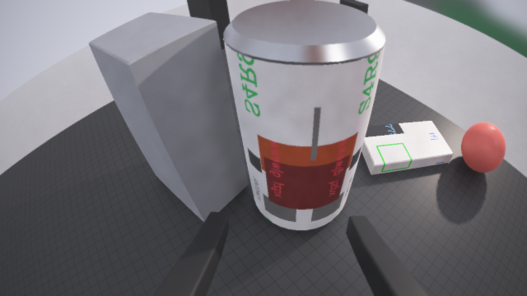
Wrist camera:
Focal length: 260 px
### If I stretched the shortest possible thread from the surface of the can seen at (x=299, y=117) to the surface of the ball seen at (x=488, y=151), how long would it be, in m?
0.108 m

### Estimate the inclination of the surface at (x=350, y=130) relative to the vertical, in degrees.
0 deg

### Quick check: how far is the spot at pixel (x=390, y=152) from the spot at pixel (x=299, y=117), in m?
0.127 m

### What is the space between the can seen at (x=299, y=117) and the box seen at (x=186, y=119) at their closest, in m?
0.005 m

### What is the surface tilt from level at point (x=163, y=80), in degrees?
90 deg

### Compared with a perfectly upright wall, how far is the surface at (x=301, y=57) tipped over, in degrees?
44 deg

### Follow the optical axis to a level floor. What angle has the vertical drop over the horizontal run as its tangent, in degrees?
46 deg

